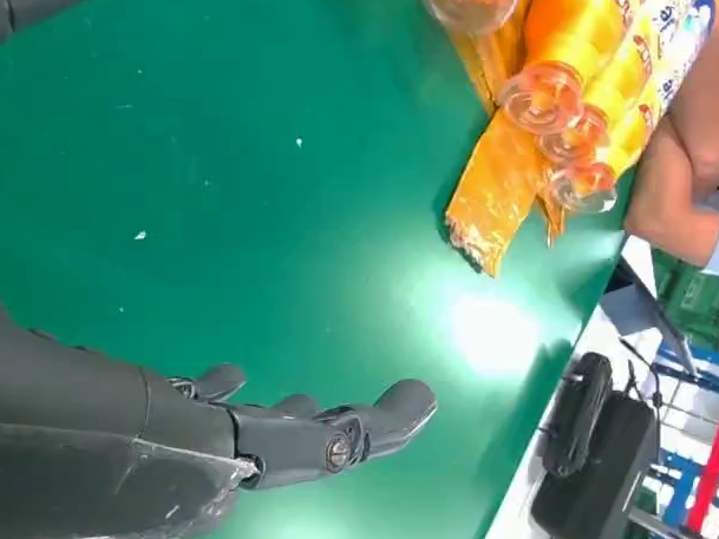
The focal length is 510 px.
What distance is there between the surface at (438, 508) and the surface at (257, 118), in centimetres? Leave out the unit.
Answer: 45.8
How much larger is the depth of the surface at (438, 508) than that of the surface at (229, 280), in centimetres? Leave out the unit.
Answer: 26.6
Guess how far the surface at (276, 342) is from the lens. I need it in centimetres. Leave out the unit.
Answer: 32.5
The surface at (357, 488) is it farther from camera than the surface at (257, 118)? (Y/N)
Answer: Y
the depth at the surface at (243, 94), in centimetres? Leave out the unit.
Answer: 26.6
